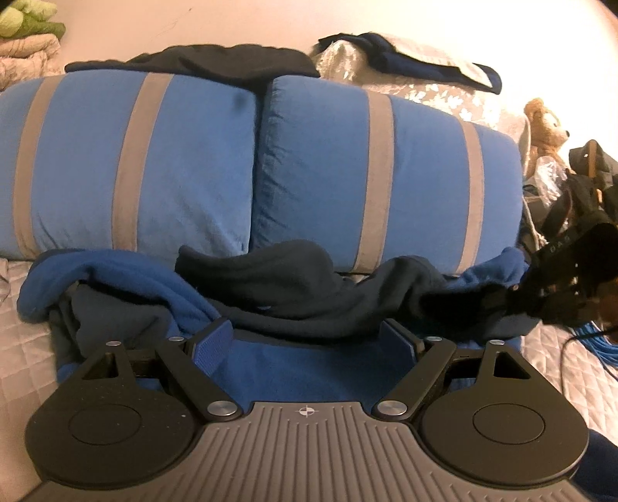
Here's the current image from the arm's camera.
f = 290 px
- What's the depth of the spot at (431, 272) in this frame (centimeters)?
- 38.2 cm
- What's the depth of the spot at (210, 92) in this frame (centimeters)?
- 37.3 cm
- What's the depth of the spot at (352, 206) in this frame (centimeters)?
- 43.1 cm
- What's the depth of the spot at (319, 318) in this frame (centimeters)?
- 30.9 cm
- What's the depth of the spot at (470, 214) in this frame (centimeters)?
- 48.2 cm
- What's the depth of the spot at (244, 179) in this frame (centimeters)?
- 40.8 cm
